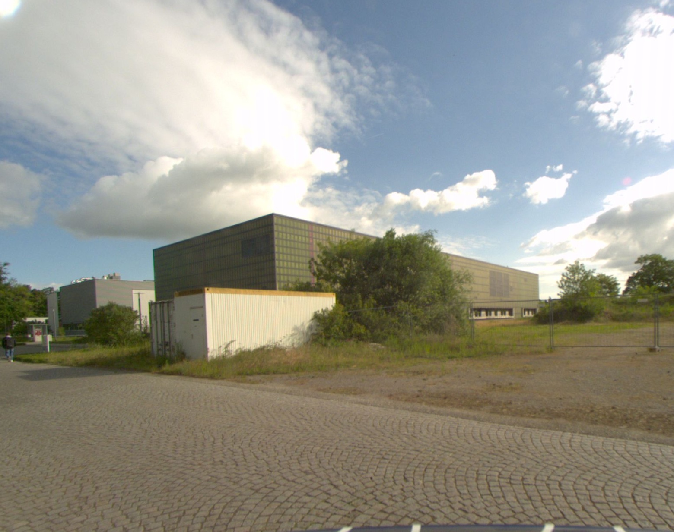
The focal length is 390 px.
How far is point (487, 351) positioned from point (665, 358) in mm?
5969

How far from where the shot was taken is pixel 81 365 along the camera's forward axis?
18.7 meters

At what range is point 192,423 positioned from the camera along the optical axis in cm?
685

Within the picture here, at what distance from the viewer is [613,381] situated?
774cm

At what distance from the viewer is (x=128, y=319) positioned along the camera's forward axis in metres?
28.9

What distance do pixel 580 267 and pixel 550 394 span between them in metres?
46.5

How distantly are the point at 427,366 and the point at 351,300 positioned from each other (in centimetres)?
907

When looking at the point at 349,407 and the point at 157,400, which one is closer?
the point at 349,407

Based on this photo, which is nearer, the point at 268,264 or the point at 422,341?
the point at 422,341

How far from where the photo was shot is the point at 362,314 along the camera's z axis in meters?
19.3

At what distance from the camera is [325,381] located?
33.8 ft

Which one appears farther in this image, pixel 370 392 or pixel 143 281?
pixel 143 281

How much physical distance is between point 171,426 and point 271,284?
27903mm

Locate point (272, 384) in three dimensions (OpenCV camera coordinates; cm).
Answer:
(-162, 312, 1056)

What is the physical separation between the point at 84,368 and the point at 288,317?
8620 millimetres

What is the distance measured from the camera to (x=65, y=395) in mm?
11258

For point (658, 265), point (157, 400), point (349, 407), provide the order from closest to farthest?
point (349, 407) → point (157, 400) → point (658, 265)

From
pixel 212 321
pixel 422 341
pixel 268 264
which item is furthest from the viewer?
pixel 268 264

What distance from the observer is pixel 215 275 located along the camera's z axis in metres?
41.2

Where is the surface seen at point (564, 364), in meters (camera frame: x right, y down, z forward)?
(7.02, 2.95, 10.75)

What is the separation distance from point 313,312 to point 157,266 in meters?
37.6

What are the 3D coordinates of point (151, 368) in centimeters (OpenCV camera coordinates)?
(-626, 367, 1495)

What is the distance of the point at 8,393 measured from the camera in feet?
40.4
